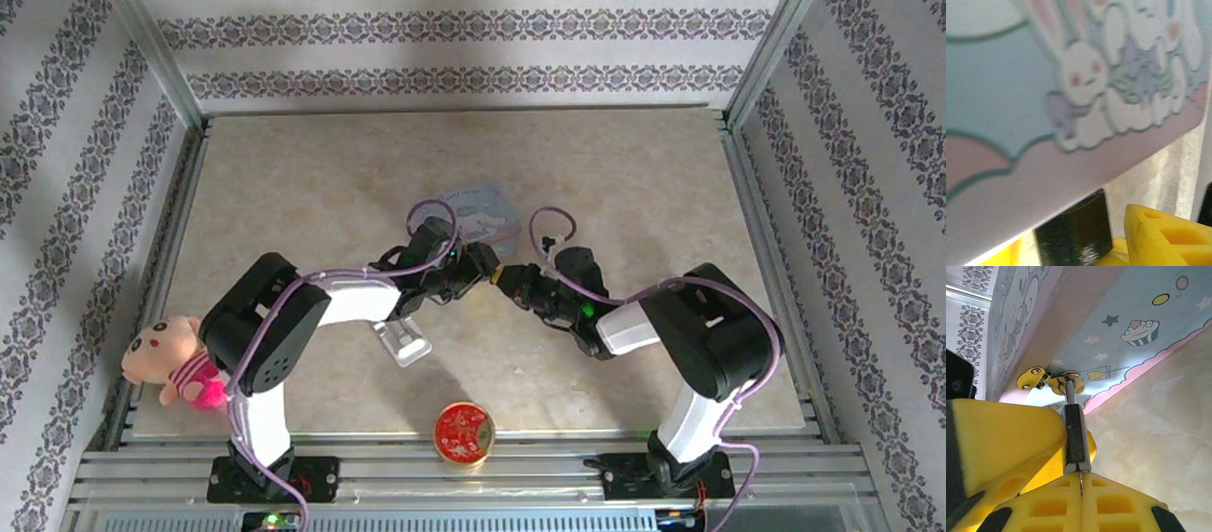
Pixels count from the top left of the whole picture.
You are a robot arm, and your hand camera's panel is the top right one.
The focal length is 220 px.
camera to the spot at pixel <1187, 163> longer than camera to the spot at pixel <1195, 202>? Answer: nope
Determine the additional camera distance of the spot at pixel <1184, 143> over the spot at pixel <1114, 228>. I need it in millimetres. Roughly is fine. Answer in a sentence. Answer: The range offset of the spot at pixel <1184, 143> beyond the spot at pixel <1114, 228> is 171 mm.
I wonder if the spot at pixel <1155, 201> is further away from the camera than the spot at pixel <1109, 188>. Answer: yep
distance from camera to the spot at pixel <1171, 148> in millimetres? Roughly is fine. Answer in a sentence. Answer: The spot at pixel <1171, 148> appears at a camera distance of 334 mm.
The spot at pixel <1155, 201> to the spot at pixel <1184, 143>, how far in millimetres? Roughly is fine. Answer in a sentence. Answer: From the spot at pixel <1155, 201> to the spot at pixel <1184, 143> it is 140 mm.
